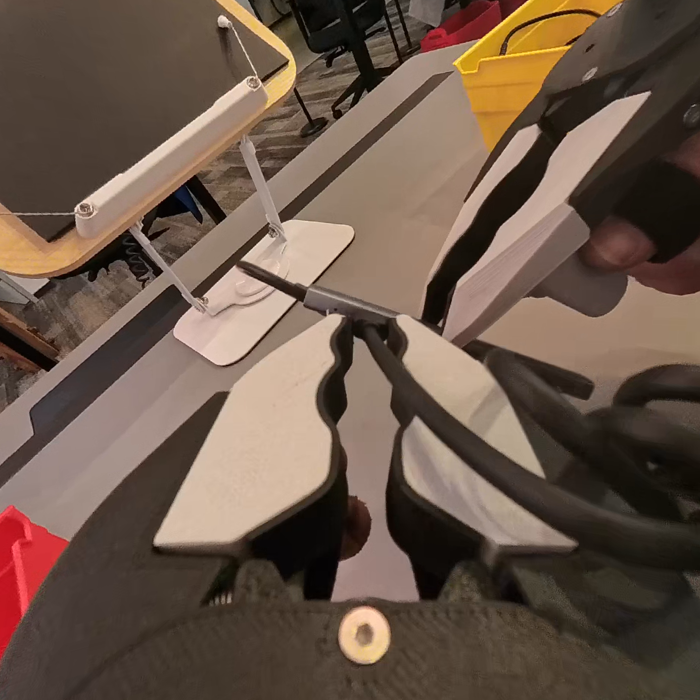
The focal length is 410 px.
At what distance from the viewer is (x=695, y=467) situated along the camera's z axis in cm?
5.7

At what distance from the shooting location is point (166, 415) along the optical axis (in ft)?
1.38

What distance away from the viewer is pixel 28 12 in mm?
388

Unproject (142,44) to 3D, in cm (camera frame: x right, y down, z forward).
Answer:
(-19.1, -28.5, 39.2)

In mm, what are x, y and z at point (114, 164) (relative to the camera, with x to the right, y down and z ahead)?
(-197, -156, 355)

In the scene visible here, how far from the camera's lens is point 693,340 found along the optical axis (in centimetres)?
23.2

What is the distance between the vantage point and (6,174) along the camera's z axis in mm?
340

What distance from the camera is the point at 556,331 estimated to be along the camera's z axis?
0.912 feet

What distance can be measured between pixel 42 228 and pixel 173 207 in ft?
6.15

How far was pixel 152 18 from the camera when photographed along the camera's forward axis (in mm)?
402

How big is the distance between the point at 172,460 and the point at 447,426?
5.3 centimetres

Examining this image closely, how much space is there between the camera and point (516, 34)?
1.411ft

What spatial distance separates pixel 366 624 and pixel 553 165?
15.1 centimetres

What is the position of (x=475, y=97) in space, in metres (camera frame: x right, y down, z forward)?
(0.131, -0.259, 0.415)

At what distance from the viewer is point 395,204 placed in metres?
0.49

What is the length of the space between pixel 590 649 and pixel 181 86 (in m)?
0.47
